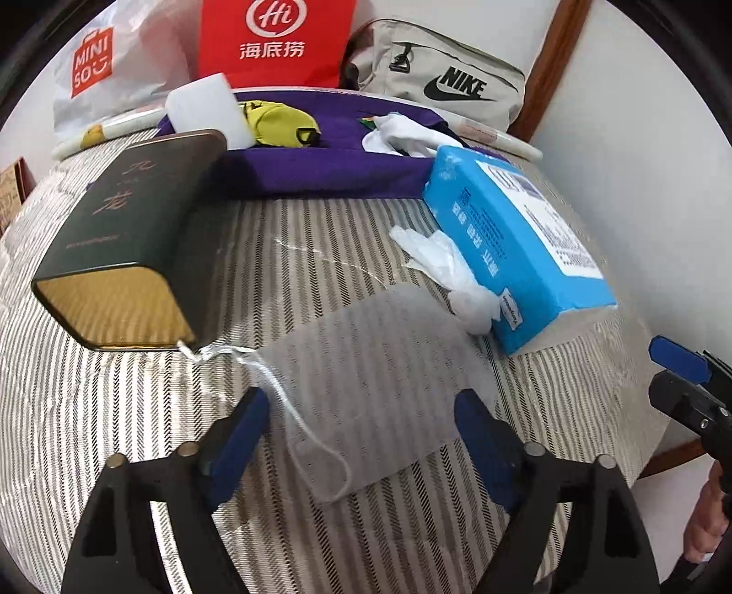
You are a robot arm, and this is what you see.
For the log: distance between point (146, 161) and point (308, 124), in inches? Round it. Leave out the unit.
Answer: 6
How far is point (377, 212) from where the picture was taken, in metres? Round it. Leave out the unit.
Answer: 0.21
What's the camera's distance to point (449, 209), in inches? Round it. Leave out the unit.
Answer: 7
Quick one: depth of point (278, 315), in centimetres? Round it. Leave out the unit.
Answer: 14
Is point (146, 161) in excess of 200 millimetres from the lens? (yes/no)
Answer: No
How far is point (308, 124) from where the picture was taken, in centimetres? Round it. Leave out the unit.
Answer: 20
